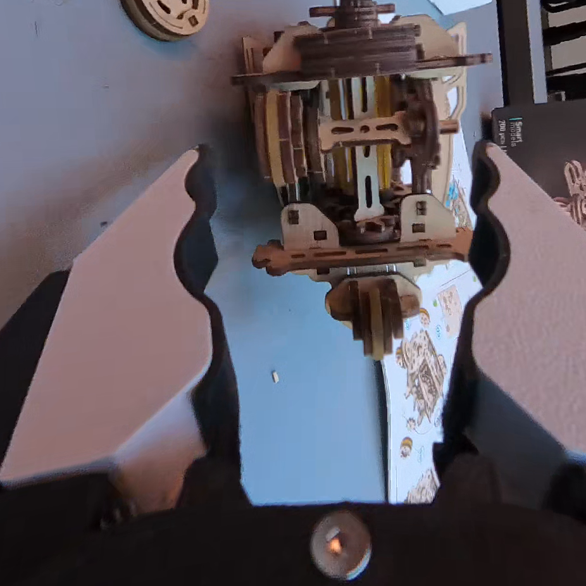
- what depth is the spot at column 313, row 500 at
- Around 217 mm.
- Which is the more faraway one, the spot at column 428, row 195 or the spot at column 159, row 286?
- The spot at column 428, row 195.
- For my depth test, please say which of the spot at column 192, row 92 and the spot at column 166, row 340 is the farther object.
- The spot at column 192, row 92.
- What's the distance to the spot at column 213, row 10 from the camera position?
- Around 161 mm.
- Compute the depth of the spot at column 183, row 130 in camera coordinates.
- Around 156 mm.
